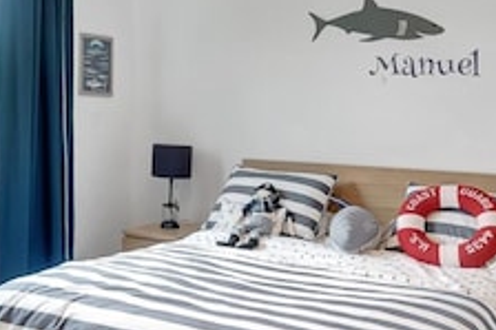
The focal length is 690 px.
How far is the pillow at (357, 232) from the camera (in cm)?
315.3
